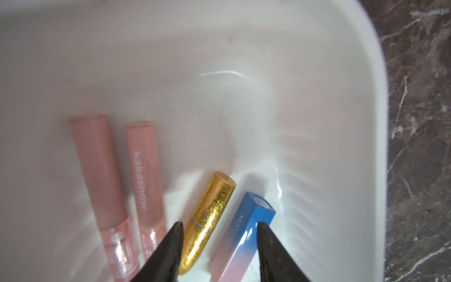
**Question:** In the wrist camera image, what side-to-side and up-down translation aligns the tool tip with the gold lipstick at (216, 195), in metres? Roughly is fine. Answer in a sentence.
**Answer:** You'd go 0.00 m left and 0.01 m up.

**Question:** Determine if the end effector, advanced 0.026 m along its pointing direction, would still be short of the gold lipstick at (216, 195). Reply YES or NO.
**Answer:** NO.

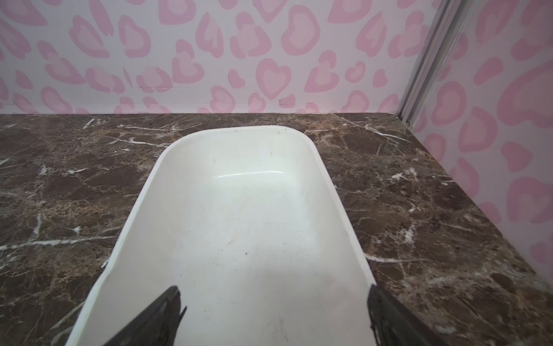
**Question:** Determine if the end effector, advanced 0.2 m along its pointing direction, would still be short of the white storage box at (237, 229). Reply YES or NO.
**Answer:** NO.

